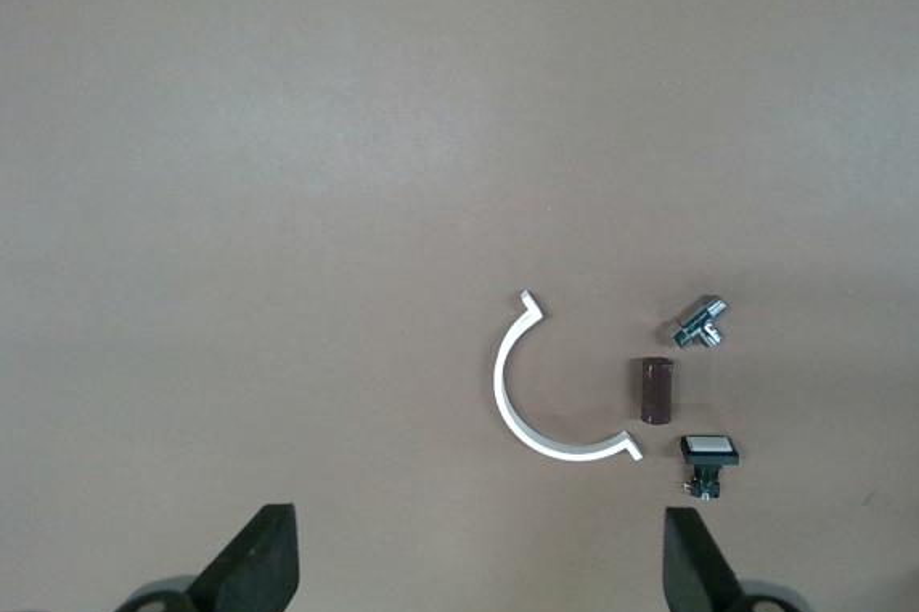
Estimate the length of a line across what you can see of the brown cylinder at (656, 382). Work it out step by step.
Physical size ≈ 6.4 cm
Edges: (655, 423), (658, 357)
Size in pixels = √((658 - 655)² + (423 - 357)²) = 66 px
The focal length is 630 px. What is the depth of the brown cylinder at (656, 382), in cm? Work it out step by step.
Depth = focal length · physical size / size in pixels = 630 · 6.4 / 66 = 61.1 cm
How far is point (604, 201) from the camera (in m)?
0.591
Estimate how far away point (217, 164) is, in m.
0.599
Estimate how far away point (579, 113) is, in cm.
57.7
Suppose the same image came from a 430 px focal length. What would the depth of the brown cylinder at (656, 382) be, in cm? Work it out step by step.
Depth = focal length · physical size / size in pixels = 430 · 6.4 / 66 = 41.7 cm
